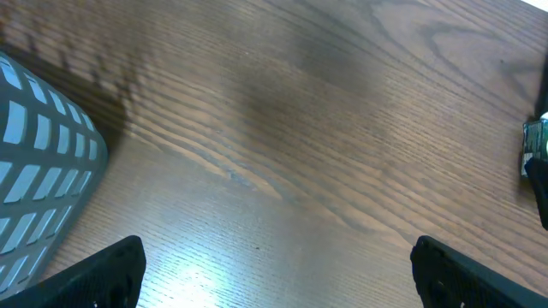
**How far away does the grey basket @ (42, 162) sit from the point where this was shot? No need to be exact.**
17 centimeters

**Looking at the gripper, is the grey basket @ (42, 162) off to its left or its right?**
left

